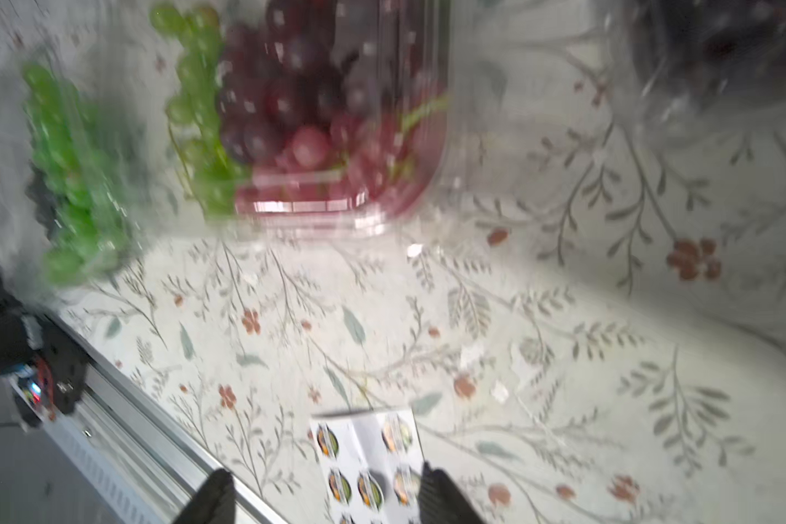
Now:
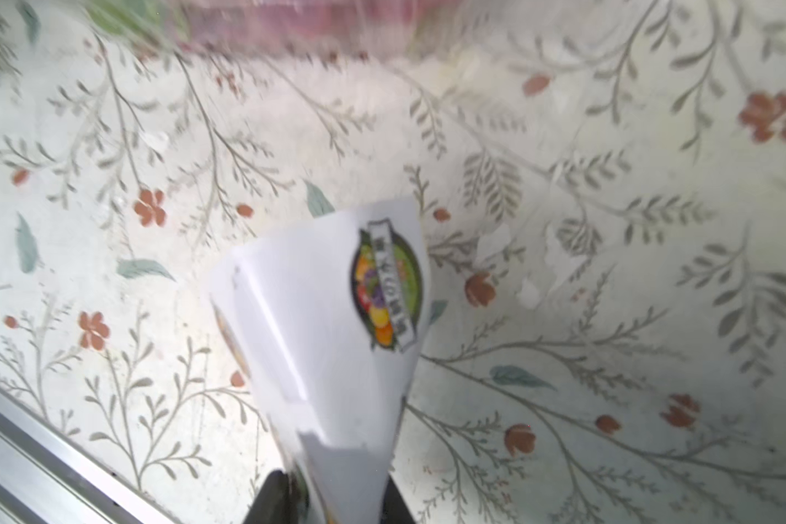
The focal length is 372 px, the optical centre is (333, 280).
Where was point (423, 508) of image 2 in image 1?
out of view
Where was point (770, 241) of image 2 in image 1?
[697, 362]
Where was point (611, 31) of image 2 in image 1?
[555, 192]
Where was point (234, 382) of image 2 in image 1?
[309, 436]
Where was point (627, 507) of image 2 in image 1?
out of view
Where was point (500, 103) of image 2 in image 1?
[471, 250]
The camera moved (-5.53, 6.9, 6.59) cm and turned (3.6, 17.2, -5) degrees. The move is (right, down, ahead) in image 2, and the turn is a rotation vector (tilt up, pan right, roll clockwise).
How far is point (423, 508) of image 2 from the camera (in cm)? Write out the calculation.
In image 1: out of view, so can't triangulate
Depth by eye ≈ 15.1 cm
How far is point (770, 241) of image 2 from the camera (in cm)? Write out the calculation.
In image 1: (697, 362)
Lens distortion: small
Without the rotation = (697, 362) rotated by (-3.6, -17.2, 5) degrees = (520, 390)
Disparity in x = 520 - 770 = -250 px
Pixels from centre = 520 - 333 = 187 px
Depth = (focal length · move right - pixels from centre · move ahead) / disparity = (372 · (-5.53) - 187 · 6.59) / (-250) = (-2057.16 - 1232.33) / (-250) = -3289.49 / (-250) = 13.2 cm
